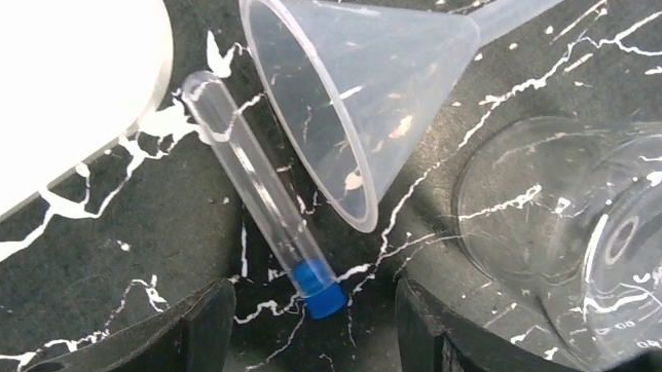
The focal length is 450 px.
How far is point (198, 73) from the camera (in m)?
0.137
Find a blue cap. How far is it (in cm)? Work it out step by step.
Pixel: (326, 300)
Edge pixels: (305, 261), (332, 314)
Size in the image = √((332 − 305)² + (314 − 261)²) = 59 px
True size ≈ 2.0 cm
Depth = focal length × true size / size in the image = 450 × 2.0 / 59 = 15.3 cm
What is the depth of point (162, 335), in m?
0.092
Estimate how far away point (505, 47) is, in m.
0.133
